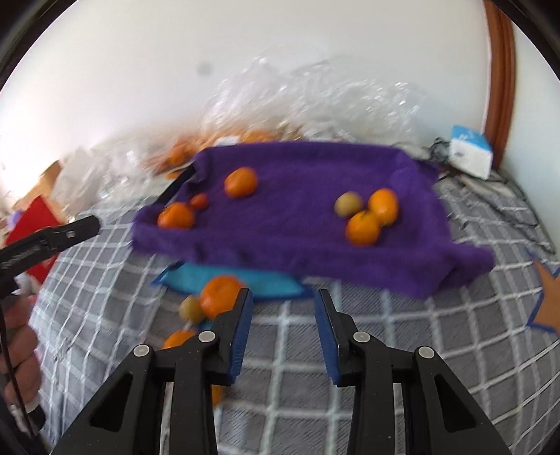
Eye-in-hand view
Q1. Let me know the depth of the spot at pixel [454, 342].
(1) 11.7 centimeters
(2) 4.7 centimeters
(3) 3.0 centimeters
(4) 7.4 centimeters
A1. (1) 11.7 centimeters

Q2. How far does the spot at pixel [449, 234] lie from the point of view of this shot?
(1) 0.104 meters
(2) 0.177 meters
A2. (2) 0.177 meters

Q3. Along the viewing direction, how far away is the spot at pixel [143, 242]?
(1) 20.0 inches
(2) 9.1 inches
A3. (2) 9.1 inches

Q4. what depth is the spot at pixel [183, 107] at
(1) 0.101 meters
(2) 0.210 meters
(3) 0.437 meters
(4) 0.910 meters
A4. (3) 0.437 meters

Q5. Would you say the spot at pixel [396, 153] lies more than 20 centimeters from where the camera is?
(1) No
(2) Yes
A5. (2) Yes

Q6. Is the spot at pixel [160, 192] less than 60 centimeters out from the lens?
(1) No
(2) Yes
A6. (2) Yes

